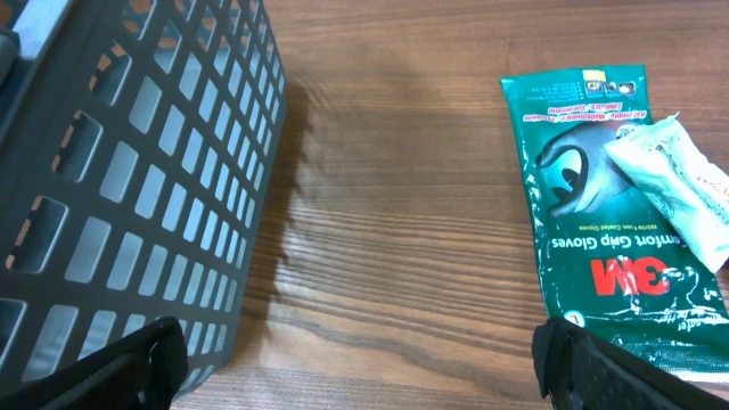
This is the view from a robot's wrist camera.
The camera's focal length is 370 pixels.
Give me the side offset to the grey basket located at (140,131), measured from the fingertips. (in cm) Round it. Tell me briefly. That's 11 centimetres left.
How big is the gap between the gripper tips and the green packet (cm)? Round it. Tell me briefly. It measures 30 centimetres.
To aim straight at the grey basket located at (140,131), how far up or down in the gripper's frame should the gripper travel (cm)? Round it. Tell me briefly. You need 3 centimetres up.
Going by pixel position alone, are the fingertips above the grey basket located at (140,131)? No.
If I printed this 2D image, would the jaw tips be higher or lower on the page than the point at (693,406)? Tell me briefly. In the 2D image, the jaw tips appear higher than the point at (693,406).
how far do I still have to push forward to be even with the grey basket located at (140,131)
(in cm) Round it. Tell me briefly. About 10 centimetres.
